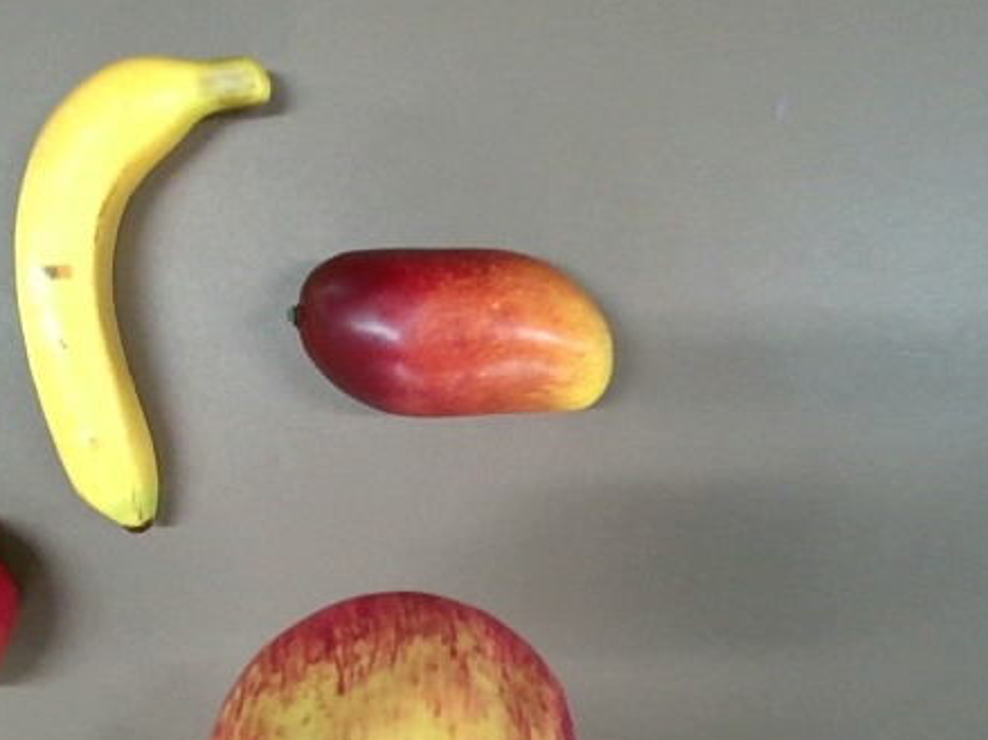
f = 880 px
- If I stand where the camera is, which way do I move my hand to go from the yellow banana @ (x=113, y=129) to the elongated red-yellow fruit @ (x=428, y=331), left or right? Return JSON.
- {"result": "right"}
- If a scanner swept across the photo starting from its left edge, which would it reach first, the yellow banana @ (x=113, y=129) or the elongated red-yellow fruit @ (x=428, y=331)? Return JSON.
- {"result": "the yellow banana"}
